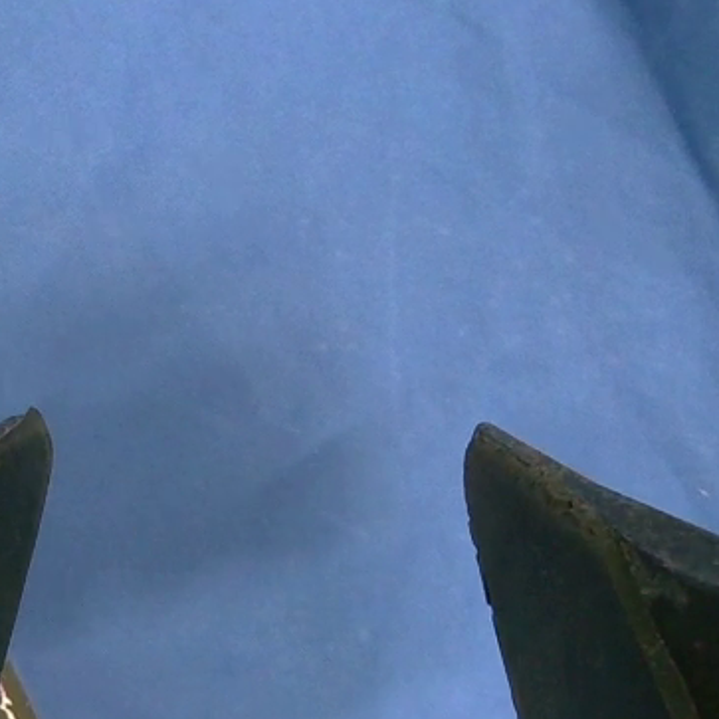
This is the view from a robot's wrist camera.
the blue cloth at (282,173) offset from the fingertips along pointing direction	79 millimeters
